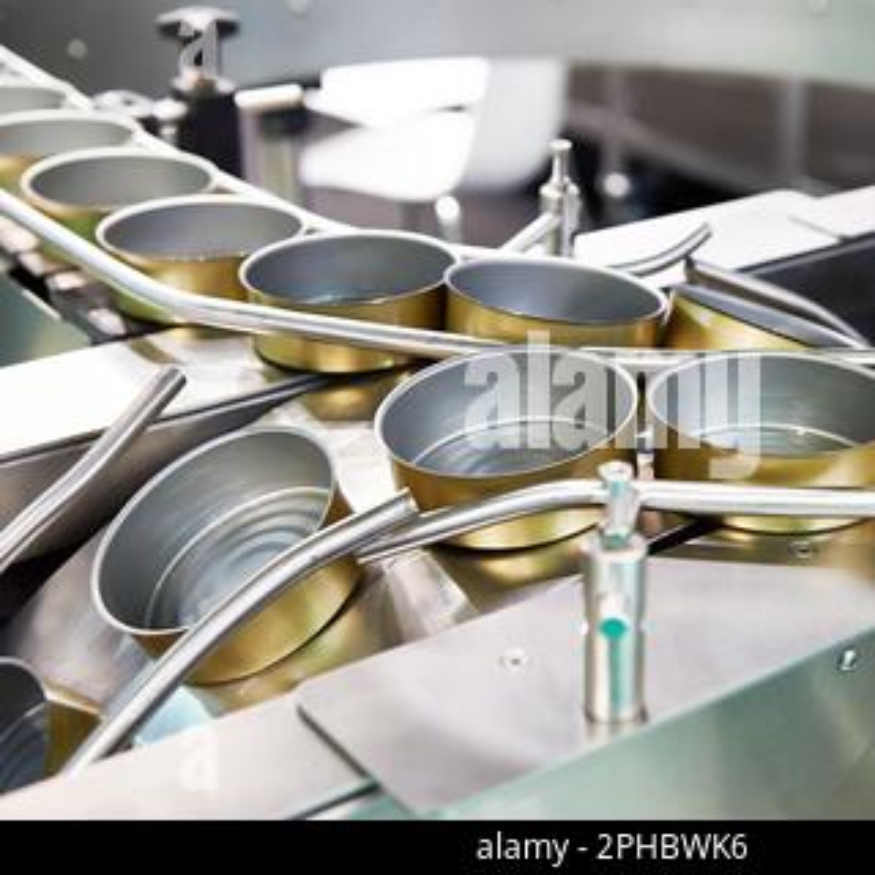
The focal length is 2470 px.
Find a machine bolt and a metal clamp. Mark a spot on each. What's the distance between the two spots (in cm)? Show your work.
Machine bolt: at (619, 501), depth ≈ 65.8 cm
Metal clamp: at (616, 605), depth ≈ 65.8 cm
Offset across the image ≈ 2.8 cm
Depth offset = 65.8 - 65.8 = 0.0 cm
Straight-line distance = √(offset across the image² + depth offset²) = √(2.8² + 0.0²) = 2.8 cm
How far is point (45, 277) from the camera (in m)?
1.056
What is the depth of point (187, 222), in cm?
103.5
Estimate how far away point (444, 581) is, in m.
0.784
